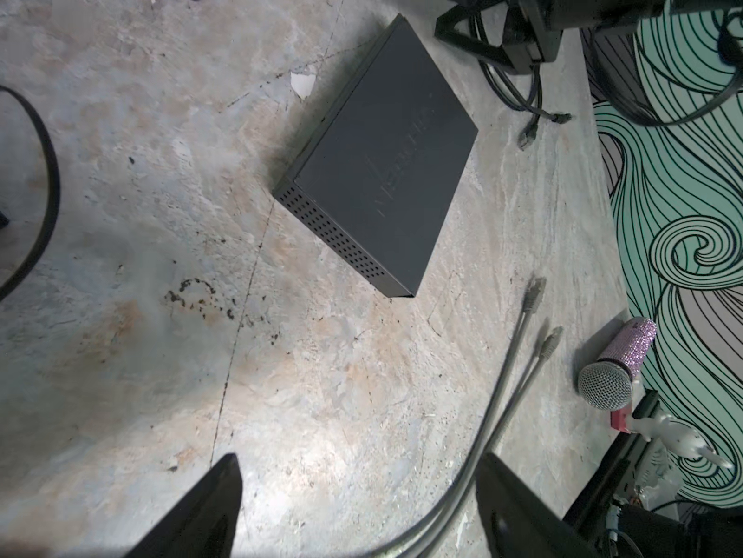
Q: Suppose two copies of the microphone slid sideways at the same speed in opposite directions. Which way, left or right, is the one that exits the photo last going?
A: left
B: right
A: A
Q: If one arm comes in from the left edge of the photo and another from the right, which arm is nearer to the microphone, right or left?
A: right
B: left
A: A
